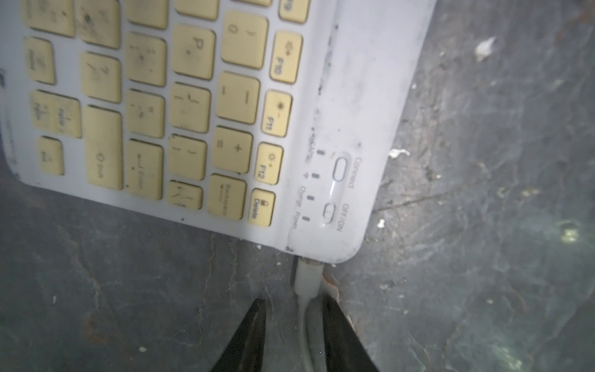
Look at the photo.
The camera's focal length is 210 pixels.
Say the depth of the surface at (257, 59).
6.9 cm, roughly.
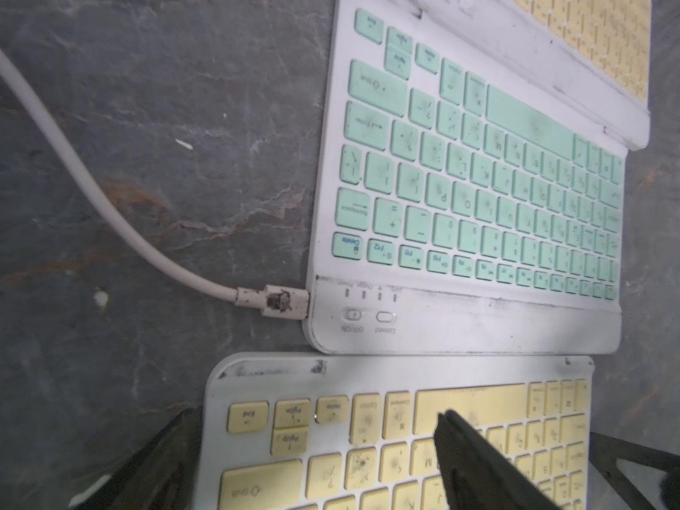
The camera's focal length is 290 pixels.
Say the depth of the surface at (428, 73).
13.9 cm, roughly.
